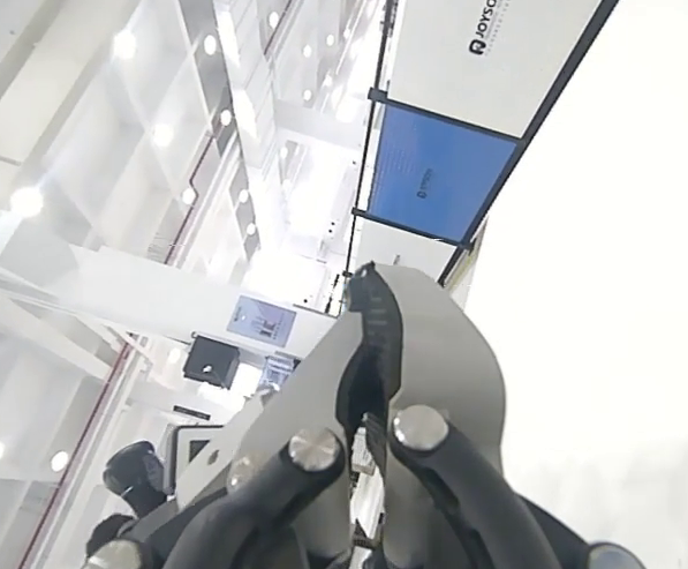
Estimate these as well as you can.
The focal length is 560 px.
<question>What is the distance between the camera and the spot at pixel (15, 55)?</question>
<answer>14.5 ft</answer>
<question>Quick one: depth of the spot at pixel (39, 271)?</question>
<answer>14.3 ft</answer>
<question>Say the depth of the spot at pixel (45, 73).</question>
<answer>14.5 ft</answer>
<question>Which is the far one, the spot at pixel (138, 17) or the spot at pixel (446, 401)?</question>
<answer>the spot at pixel (138, 17)</answer>
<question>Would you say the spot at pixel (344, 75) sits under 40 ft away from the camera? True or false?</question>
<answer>true</answer>
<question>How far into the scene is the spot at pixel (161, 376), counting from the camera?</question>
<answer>20.3 ft</answer>
